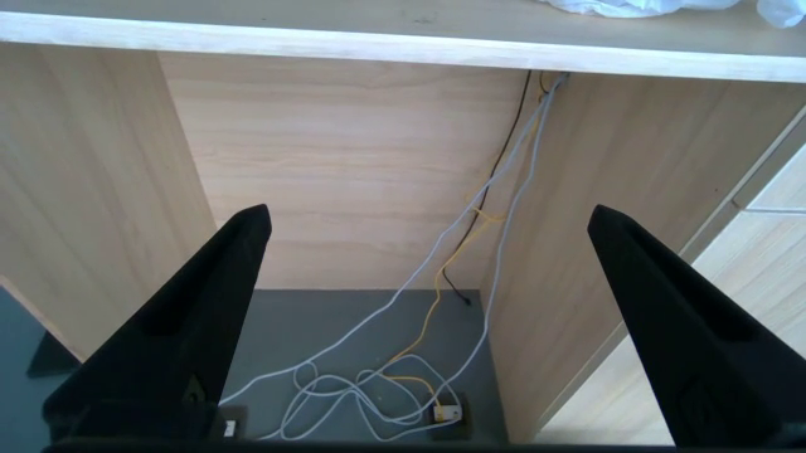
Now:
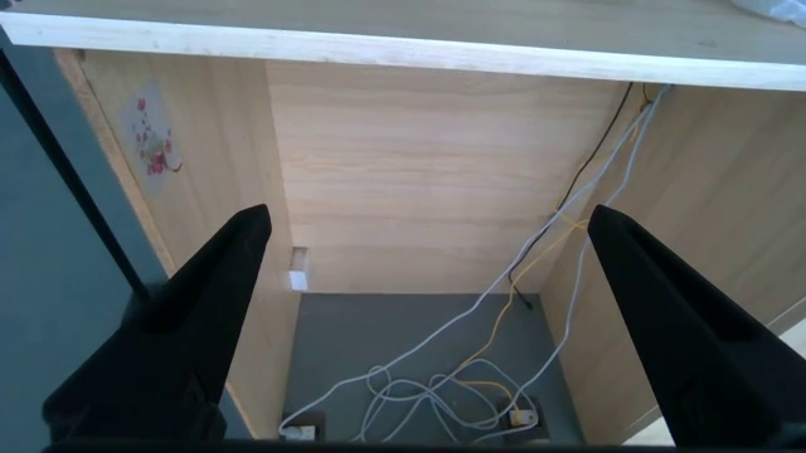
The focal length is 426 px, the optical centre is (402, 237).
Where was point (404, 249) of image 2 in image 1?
[334, 244]
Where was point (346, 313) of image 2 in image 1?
[282, 308]
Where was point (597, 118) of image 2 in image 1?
[504, 111]
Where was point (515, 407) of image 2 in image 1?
[436, 402]
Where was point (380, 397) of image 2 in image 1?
[304, 392]
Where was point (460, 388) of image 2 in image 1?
[386, 383]
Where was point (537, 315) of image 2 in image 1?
[475, 310]
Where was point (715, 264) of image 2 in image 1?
[594, 254]
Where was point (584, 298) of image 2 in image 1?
[508, 293]
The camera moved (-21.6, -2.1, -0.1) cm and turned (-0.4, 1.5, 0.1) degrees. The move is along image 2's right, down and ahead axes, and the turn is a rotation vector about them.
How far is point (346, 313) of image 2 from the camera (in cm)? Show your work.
Same point in image 1: (282, 308)
Lens distortion: small
Corrected for the turn = (282, 308) rotated by (0.4, -1.5, -0.1) degrees = (270, 306)
Shift in x = 270 - 346 = -76 px
Pixels from centre = 270 - 402 = -132 px
Depth = (focal length * move right - pixels from centre * move ahead) / shift = (426 * (-21.6) - (-132) * (-0.1)) / (-76) = (-9201.6 - 13.2) / (-76) = -9214.8 / (-76) = 121.2 cm
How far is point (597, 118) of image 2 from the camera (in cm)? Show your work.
Same point in image 1: (504, 111)
Lens distortion: small
Corrected for the turn = (504, 111) rotated by (0.4, -1.5, -0.1) degrees = (492, 108)
Shift in x = 492 - 597 = -105 px
Pixels from centre = 492 - 402 = 90 px
Depth = (focal length * move right - pixels from centre * move ahead) / shift = (426 * (-21.6) - 90 * (-0.1)) / (-105) = (-9201.6 - (-9)) / (-105) = -9192.6 / (-105) = 87.5 cm
